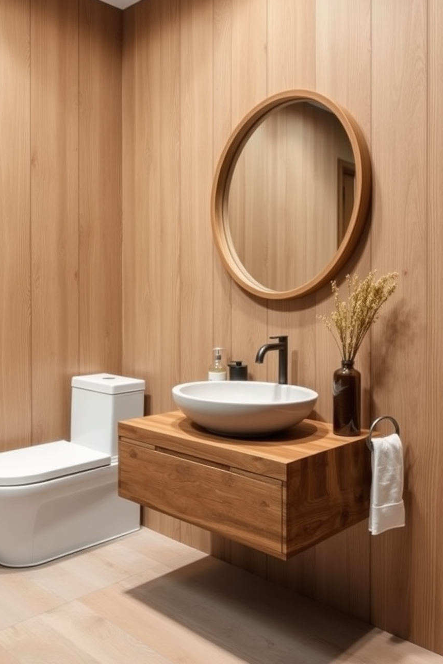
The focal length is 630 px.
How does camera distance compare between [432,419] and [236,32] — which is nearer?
[432,419]

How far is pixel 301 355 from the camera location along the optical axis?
2.35m

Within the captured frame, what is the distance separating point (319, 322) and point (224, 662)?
1182mm

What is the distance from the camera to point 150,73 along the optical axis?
2.94 metres

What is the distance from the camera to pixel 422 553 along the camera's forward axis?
2.02m

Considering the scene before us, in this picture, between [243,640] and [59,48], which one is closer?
[243,640]

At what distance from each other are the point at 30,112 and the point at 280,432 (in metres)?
1.83

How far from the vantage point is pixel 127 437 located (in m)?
2.25

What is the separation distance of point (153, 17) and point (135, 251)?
1074 mm

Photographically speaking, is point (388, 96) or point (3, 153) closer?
point (388, 96)

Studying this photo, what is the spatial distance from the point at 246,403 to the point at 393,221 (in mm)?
768

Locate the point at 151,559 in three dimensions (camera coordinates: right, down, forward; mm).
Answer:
(-297, 972, 2640)

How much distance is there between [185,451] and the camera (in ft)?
6.66

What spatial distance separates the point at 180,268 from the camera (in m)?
2.81

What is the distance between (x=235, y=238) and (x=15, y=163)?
1051mm

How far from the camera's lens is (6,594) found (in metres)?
2.30

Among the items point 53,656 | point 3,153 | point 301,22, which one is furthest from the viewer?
point 3,153

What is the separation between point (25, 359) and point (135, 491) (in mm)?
955

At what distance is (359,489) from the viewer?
6.57 ft

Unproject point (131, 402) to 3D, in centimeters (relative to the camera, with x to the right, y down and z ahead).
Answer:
(-42, 33, 288)

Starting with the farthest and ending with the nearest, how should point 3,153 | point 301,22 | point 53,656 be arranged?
point 3,153, point 301,22, point 53,656

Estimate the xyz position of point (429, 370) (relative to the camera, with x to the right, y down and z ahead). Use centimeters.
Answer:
(66, 12, 200)

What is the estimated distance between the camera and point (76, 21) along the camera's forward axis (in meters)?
2.94
